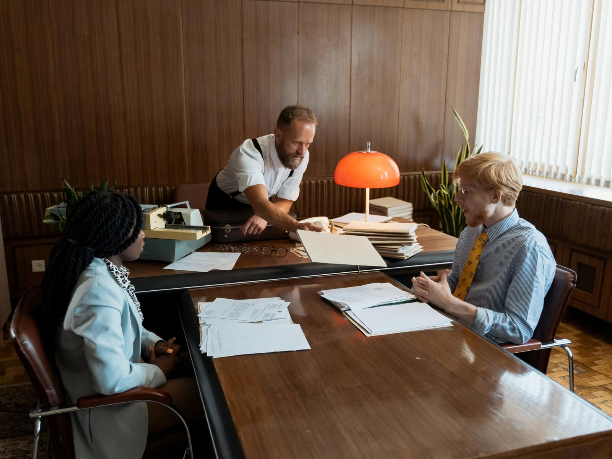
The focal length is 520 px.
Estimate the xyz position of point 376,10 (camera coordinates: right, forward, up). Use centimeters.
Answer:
(60, 449, 188)

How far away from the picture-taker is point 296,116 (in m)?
2.98

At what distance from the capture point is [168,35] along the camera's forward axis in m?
3.99

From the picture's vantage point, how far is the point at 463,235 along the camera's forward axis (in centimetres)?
229

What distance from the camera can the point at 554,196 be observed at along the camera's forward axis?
3893 mm

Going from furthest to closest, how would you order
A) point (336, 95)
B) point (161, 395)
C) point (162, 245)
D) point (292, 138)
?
point (336, 95), point (292, 138), point (162, 245), point (161, 395)

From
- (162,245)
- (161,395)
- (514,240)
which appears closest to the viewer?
(161,395)

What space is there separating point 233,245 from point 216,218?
17 centimetres

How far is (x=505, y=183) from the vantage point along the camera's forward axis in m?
1.95

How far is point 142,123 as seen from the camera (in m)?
4.08

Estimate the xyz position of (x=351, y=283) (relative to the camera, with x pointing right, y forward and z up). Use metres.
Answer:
(0.19, 2.24, -0.23)

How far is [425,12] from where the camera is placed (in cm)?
464

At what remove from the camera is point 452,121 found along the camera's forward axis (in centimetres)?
495

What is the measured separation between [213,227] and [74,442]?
132 cm

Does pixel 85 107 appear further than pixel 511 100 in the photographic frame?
No

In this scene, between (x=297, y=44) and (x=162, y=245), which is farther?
(x=297, y=44)

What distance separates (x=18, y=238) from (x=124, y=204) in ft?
9.30

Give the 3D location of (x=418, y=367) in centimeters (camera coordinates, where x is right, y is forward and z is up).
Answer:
(32, 149, -39)

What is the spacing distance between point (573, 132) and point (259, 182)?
2.63 metres

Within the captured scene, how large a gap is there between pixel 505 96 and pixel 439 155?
0.78m

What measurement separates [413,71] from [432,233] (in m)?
2.29

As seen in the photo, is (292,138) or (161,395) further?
(292,138)

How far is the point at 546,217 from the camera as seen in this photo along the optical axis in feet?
13.0
